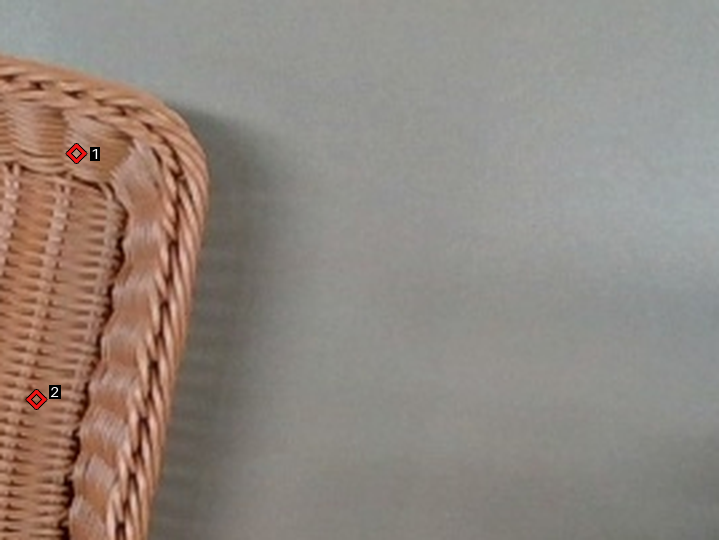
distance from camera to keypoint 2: 43.6 centimeters
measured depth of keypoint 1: 41.4 centimeters
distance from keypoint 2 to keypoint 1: 10.6 centimeters
